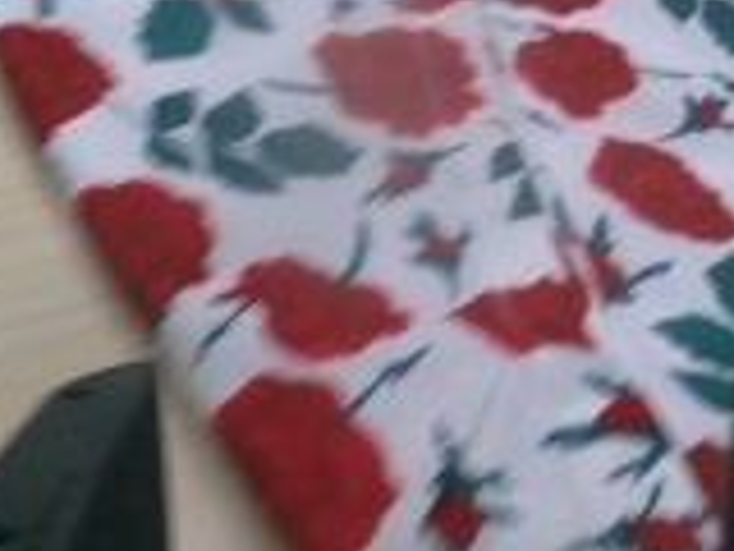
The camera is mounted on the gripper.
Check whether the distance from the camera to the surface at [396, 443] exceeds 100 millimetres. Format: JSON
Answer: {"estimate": true}
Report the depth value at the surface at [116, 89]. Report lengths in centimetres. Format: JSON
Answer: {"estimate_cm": 20.3}
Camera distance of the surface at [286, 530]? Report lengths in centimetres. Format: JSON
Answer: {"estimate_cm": 14.9}
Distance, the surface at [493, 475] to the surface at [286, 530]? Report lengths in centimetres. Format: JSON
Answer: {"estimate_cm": 3.3}
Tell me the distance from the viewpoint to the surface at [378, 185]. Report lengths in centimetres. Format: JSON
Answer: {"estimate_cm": 20.4}
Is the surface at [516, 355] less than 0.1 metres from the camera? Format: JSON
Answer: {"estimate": false}
